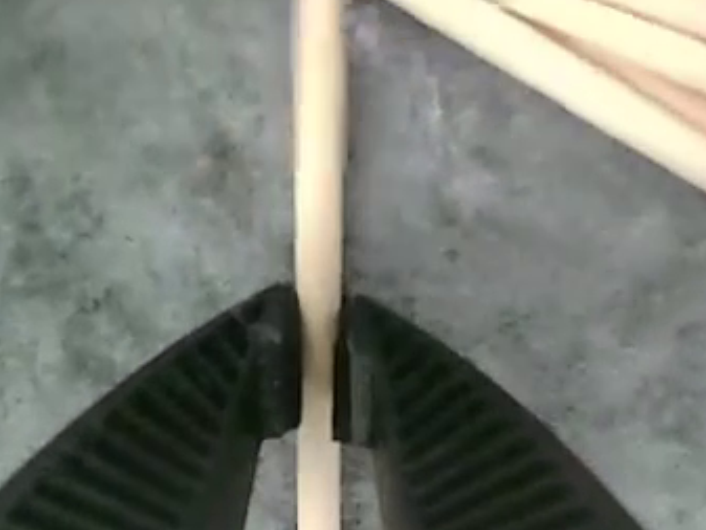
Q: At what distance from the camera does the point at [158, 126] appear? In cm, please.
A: 11.9 cm from the camera.
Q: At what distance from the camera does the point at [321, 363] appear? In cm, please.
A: 12.9 cm from the camera.
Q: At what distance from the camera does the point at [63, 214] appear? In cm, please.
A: 12.4 cm from the camera.
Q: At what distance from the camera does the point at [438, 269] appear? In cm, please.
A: 12.7 cm from the camera.
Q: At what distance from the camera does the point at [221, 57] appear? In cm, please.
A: 11.6 cm from the camera.
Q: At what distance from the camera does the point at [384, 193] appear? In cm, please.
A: 12.3 cm from the camera.
